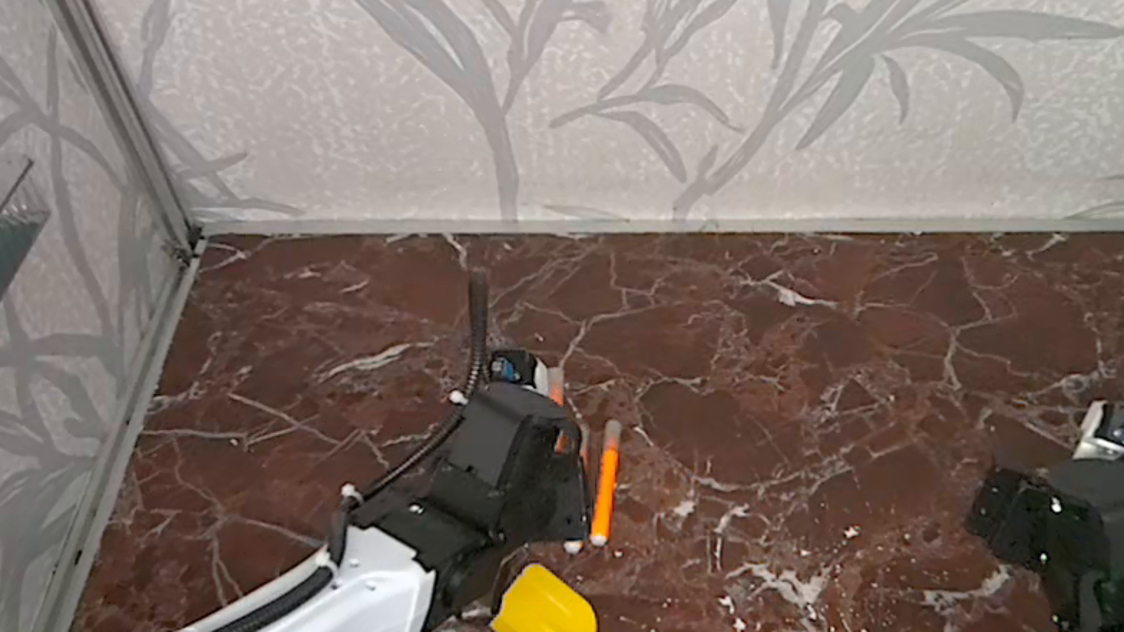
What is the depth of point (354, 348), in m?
1.13
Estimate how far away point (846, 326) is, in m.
1.16
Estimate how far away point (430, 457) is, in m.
0.69
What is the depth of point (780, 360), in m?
1.12
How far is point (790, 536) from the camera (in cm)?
98.7
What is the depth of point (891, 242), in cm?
123.3
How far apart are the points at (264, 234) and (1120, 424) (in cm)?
94.0
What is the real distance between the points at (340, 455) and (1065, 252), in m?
0.84
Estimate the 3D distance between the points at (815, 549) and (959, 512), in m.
0.15
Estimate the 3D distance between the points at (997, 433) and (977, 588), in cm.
17.4
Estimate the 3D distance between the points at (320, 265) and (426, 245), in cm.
12.1
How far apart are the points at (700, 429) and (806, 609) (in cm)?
21.5
